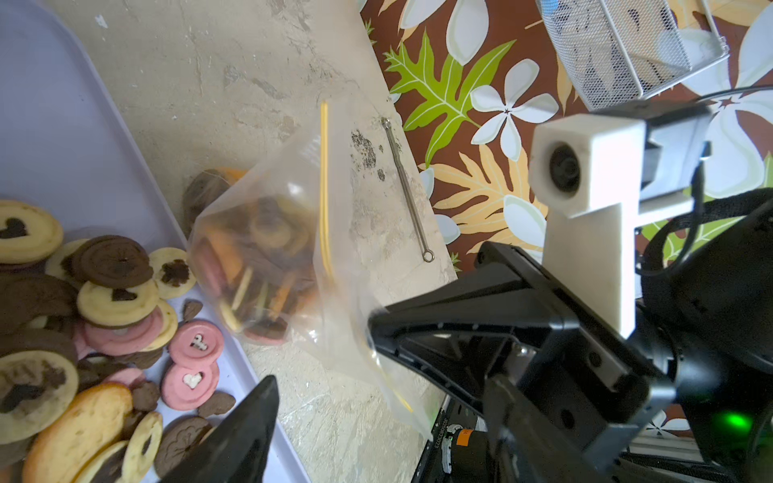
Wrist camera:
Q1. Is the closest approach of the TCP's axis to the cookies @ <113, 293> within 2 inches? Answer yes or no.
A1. no

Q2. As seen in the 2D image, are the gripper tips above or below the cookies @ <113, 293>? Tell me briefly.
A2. In the 2D image, the gripper tips are below the cookies @ <113, 293>.

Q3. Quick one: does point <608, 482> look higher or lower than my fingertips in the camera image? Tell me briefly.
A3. Point <608, 482> is lower in the camera image.

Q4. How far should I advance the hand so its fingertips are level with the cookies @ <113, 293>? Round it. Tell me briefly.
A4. The approach depth from the fingertips to the cookies @ <113, 293> is about 2 inches.

